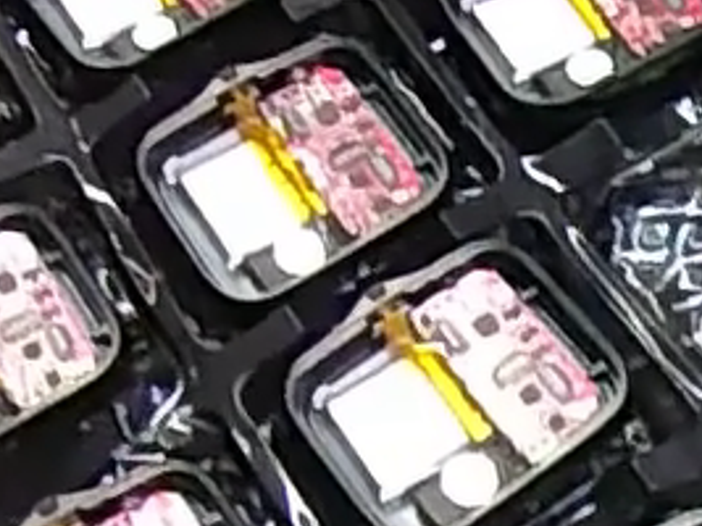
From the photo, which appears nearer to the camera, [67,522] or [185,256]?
[67,522]

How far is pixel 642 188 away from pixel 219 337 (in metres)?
0.070

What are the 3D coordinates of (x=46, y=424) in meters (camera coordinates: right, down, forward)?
(-0.044, 0.023, 0.240)

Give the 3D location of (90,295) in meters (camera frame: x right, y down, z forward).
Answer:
(-0.040, 0.005, 0.250)

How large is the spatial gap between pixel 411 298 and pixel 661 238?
0.041 metres

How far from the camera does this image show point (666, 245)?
0.251 metres

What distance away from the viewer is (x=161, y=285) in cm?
25.1

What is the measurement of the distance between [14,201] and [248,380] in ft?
0.162

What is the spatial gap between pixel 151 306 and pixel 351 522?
1.88 inches

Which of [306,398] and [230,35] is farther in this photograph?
[230,35]

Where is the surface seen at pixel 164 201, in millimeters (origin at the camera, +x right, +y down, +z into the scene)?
(-29, -10, 258)

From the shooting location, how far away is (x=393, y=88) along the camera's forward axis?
0.263m

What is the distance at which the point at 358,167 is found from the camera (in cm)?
25.8

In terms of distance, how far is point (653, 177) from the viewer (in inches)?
10.10

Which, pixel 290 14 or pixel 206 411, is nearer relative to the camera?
pixel 206 411

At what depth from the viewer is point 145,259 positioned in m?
0.253

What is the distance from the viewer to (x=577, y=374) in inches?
9.25

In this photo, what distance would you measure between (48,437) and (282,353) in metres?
0.036

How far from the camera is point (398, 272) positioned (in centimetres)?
24.5

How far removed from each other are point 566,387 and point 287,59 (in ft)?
0.234

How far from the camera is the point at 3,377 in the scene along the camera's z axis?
24.5 centimetres
